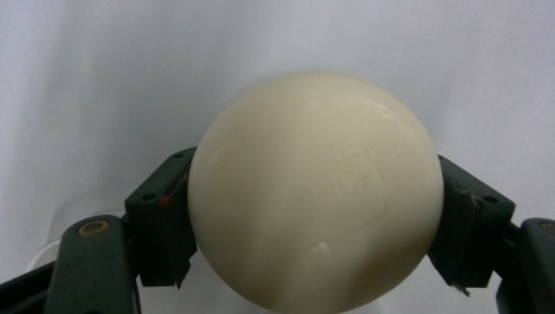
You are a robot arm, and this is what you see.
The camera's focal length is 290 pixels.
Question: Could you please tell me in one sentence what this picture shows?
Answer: A smooth, rounded cream object that looks like a bar of soap is held between the dark jaws of a gripper, above a pale surface.

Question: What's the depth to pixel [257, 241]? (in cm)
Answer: 7.1 cm

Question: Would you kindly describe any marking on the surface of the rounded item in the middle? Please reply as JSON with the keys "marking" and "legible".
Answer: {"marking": "faint raised or pressed lettering", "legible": false}

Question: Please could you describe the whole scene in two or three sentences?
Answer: A cream, rounded object resembling a bar of soap fills the middle of the view, with a dark gripper jaw on either side of it. The background is a plain, whitish surface with soft shadows. Part of a pale curved edge can be seen at the lower left, behind the gripper.

